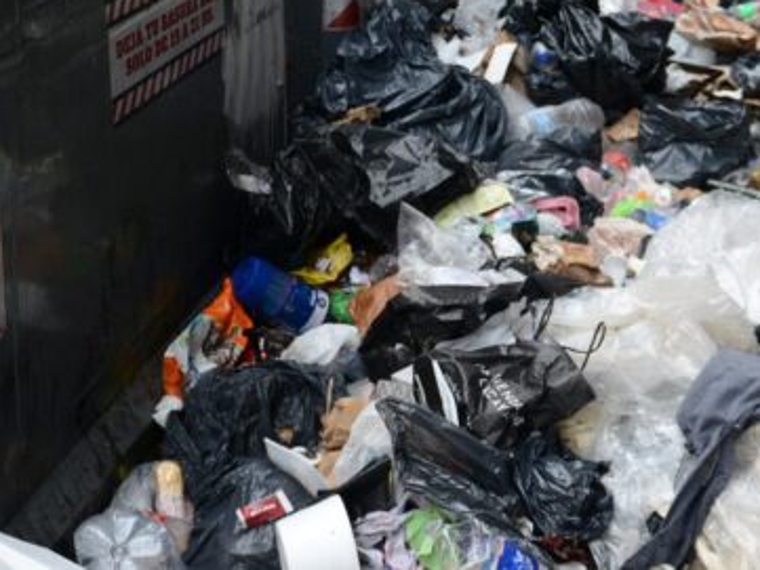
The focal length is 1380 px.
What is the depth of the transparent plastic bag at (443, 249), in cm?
378.0
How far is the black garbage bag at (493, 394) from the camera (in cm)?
293.8
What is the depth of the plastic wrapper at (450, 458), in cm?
279.7
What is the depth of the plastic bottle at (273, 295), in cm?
353.5
